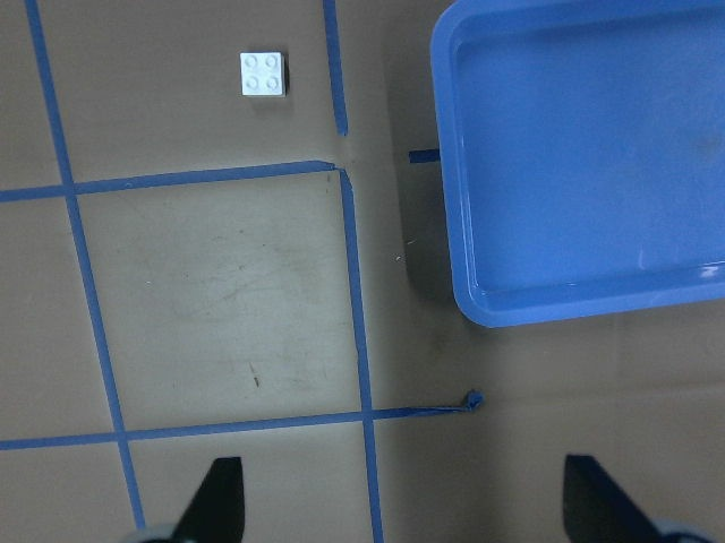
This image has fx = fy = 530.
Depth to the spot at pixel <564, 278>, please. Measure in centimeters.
Roughly 47.5 cm from the viewpoint.
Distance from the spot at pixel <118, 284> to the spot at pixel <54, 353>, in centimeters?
Roughly 9.4 cm in a straight line.
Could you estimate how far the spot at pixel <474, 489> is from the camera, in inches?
Somewhere near 20.7 in.
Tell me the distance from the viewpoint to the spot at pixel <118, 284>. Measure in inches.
I'd say 18.7 in.
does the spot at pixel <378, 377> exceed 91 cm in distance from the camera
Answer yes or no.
no
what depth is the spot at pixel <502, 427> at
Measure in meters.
It's 0.510 m away.
